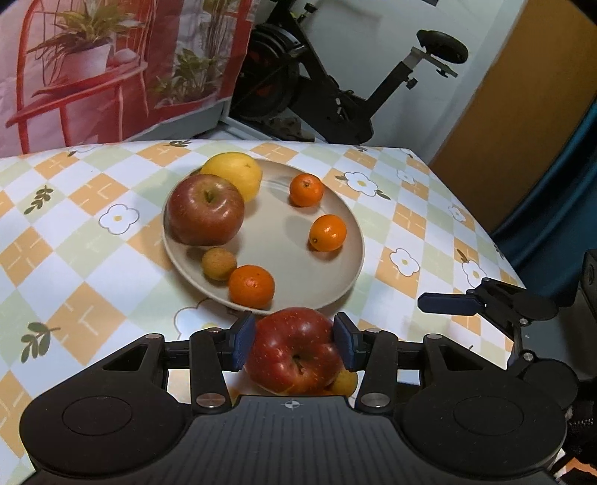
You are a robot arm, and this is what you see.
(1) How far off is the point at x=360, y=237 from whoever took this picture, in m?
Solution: Close to 0.279 m.
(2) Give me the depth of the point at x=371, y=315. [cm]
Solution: About 25.7 cm.
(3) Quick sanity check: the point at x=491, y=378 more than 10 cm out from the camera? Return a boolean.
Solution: false
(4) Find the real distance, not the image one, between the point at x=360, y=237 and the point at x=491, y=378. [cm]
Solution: 22.7 cm or so.
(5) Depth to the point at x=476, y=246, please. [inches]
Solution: Approximately 15.6 in.
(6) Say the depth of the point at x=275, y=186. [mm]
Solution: The point at x=275, y=186 sits about 322 mm away.
